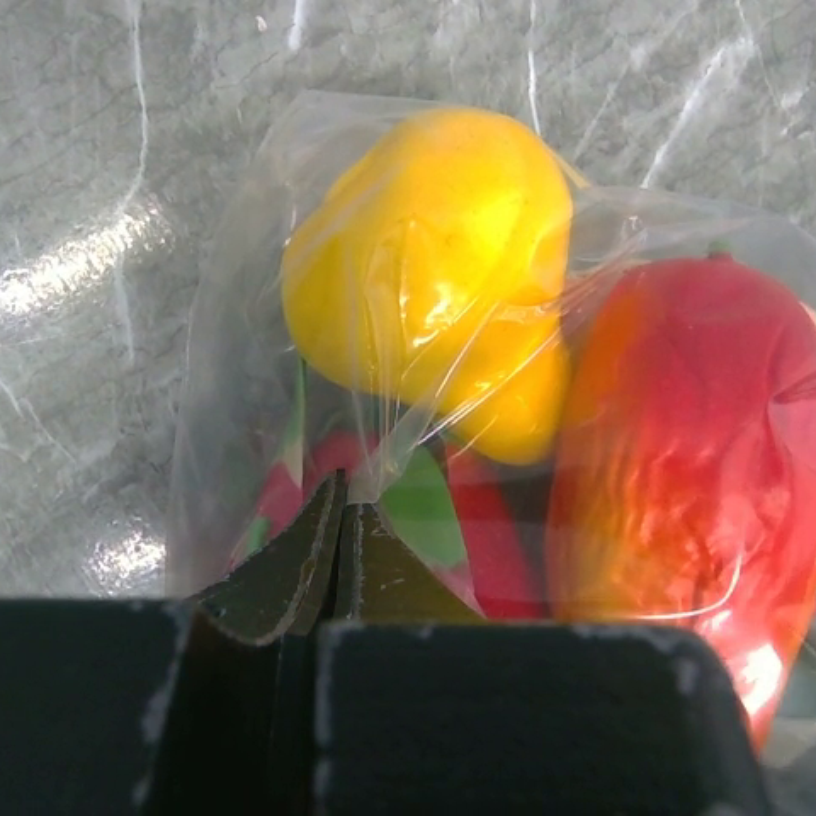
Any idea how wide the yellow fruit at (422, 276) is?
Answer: Roughly 64 mm.
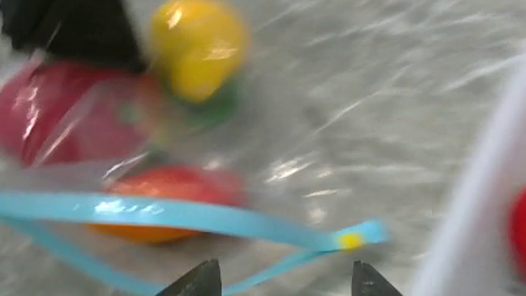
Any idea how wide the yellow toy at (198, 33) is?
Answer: Roughly 70 mm.
